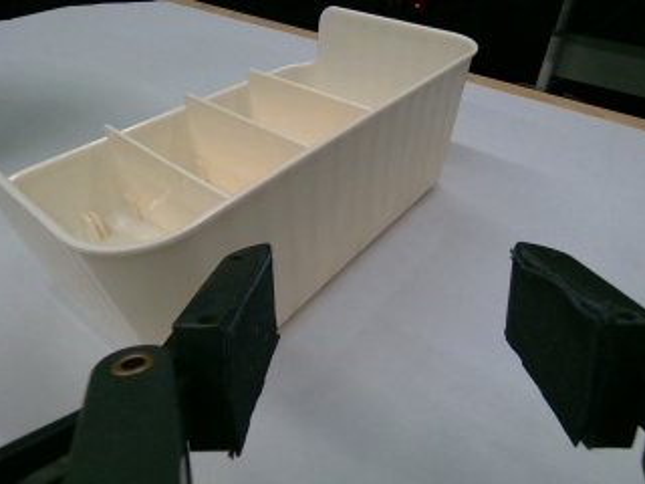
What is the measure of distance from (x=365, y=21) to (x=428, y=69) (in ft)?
0.18

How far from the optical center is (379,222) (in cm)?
24.3

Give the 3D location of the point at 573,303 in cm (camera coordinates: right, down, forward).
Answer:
(4.2, 1.0, 7.1)

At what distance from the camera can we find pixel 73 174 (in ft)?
0.78

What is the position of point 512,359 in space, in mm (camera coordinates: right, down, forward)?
(89, 55, 198)

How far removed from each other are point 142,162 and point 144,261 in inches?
4.77

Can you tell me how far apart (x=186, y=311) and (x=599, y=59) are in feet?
5.90

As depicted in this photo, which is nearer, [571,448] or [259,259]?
[259,259]

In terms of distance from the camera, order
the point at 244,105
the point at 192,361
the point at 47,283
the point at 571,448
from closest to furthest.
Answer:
1. the point at 192,361
2. the point at 571,448
3. the point at 47,283
4. the point at 244,105

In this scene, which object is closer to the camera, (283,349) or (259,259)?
(259,259)

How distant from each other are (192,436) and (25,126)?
38.2 cm

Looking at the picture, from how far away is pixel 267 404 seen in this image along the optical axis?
0.18 meters

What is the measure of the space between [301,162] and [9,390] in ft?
0.51

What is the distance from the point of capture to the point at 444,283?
0.23 m

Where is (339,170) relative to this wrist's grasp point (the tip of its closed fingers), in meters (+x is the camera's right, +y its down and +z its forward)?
(-0.010, -0.036, 0.067)

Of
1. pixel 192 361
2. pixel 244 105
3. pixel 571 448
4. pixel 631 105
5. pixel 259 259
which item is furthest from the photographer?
pixel 631 105

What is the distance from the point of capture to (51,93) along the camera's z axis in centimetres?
41.2

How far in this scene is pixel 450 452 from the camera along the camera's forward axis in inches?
6.61

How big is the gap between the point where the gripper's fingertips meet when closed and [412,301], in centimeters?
12.0

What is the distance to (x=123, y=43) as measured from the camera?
51.5 cm

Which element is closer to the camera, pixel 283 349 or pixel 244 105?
pixel 283 349

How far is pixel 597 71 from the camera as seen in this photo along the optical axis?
1466 mm

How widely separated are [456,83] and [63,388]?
0.24m

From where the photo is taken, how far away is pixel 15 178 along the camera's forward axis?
0.707 feet

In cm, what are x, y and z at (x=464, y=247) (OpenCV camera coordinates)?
(8.5, 0.3, 25.6)

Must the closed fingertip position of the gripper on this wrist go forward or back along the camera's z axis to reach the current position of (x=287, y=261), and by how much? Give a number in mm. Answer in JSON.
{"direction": "forward", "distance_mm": 69}

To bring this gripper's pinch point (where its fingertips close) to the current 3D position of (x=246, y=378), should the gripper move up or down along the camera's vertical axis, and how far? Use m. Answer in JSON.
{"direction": "down", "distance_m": 0.017}
